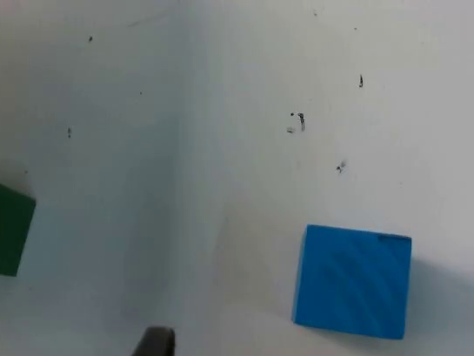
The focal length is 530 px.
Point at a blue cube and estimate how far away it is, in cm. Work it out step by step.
Location: (353, 272)
Edges: (299, 275), (408, 288)
Size in pixels = sqrt((408 - 299)^2 + (288 - 275)^2) = 110 px
Real size: about 5.0 cm
Depth = focal length * real size / size in pixels = 530 * 5.0 / 110 = 24.1 cm
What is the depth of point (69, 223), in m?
0.329
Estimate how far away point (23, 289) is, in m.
0.325
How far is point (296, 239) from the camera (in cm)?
30.8
